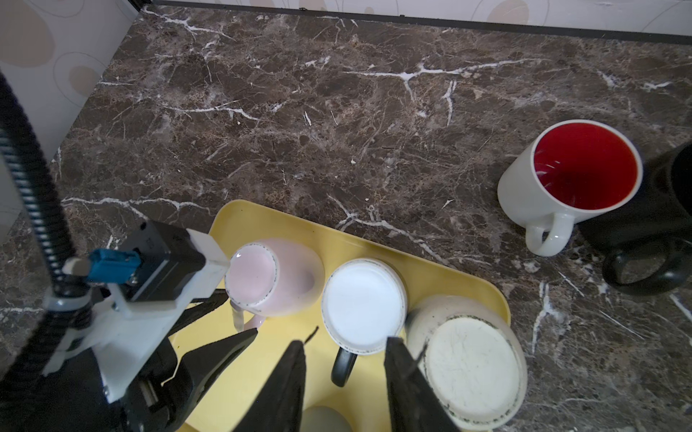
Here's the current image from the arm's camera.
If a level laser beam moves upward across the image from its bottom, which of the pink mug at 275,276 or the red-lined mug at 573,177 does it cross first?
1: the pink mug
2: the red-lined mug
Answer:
1: the pink mug
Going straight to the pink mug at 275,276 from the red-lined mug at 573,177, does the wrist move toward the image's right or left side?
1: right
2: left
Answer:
2: left
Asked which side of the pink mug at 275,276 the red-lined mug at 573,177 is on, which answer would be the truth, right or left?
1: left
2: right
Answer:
2: right
